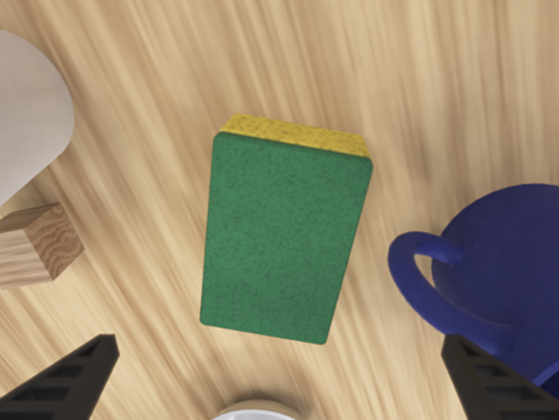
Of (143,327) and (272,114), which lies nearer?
(272,114)

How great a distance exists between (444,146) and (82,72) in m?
0.159

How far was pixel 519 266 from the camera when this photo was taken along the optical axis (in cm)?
13.7

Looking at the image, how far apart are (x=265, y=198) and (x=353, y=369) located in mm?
139

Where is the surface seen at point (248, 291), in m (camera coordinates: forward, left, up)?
(0.172, 0.013, -0.035)

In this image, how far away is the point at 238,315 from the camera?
178 mm

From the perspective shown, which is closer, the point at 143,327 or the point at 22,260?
the point at 22,260

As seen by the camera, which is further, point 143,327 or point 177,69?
point 143,327

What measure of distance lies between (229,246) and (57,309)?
0.137m

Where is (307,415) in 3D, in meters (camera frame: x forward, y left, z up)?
(0.257, -0.019, -0.132)

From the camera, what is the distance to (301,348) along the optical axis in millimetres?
232

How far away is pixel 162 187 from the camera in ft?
0.638

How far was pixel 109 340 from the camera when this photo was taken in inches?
4.35

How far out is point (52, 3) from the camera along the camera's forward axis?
16.3cm

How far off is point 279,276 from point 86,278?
12.1cm

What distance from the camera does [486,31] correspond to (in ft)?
0.496

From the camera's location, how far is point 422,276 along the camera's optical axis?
5.19 inches

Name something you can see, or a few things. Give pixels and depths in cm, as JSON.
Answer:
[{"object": "cube", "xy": [29, 246], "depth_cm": 18.2}, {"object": "sponge", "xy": [280, 226], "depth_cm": 15.6}, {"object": "mug", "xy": [548, 296], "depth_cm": 12.1}]
